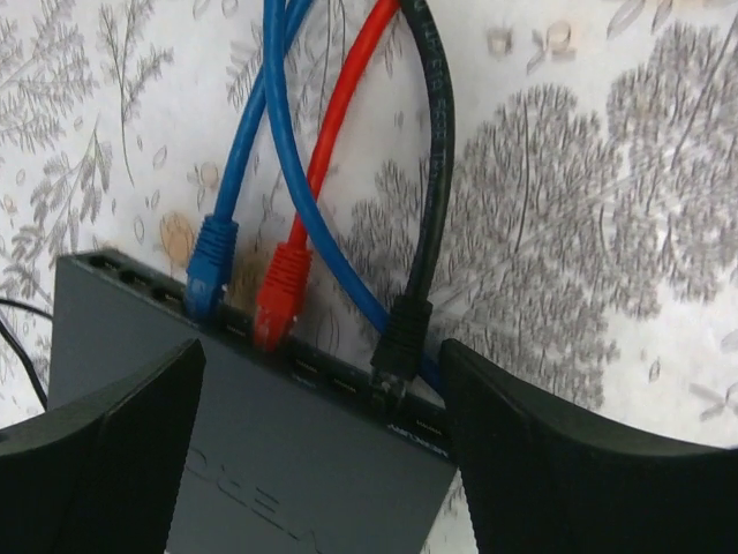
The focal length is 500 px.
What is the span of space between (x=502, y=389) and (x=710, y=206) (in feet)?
0.229

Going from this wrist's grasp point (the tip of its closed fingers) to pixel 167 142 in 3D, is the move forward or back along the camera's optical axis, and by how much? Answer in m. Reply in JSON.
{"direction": "forward", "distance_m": 0.029}

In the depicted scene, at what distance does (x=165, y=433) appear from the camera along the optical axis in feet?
0.360

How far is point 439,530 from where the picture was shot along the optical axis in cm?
17.0

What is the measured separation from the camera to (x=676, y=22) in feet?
0.387

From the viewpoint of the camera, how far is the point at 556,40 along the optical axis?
12.7 cm

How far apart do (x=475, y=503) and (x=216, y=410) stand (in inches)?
3.27

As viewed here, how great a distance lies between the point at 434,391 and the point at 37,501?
116 mm

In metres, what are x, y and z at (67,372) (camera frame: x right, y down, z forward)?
(-0.109, 0.034, 0.170)

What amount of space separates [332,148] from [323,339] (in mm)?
65

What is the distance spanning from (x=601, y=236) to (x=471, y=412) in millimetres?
57

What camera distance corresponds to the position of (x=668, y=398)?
5.33 inches

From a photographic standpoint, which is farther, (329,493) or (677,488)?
(329,493)

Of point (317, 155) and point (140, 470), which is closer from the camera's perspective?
point (140, 470)

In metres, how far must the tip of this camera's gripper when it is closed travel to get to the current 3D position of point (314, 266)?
0.030

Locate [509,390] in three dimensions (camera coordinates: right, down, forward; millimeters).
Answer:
(28, 23, 102)

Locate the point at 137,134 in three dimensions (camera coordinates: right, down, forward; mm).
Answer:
(-88, -54, 181)

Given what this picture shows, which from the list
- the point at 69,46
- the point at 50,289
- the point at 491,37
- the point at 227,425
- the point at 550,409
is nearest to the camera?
the point at 550,409

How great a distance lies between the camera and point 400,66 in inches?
5.58

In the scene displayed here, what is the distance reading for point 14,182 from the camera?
0.700 ft

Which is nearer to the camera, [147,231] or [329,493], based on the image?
[329,493]

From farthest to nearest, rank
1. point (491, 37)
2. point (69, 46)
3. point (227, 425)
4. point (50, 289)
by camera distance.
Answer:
point (50, 289), point (69, 46), point (227, 425), point (491, 37)

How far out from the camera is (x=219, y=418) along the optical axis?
0.506ft

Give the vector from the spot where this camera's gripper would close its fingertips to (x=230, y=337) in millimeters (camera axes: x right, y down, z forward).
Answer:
(-31, -1, 7)

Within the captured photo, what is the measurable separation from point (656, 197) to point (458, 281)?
0.054m

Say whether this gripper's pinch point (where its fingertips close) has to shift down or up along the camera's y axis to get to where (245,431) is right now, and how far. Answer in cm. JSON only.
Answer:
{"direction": "down", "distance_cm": 2.8}

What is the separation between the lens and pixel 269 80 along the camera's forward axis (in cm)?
14.5
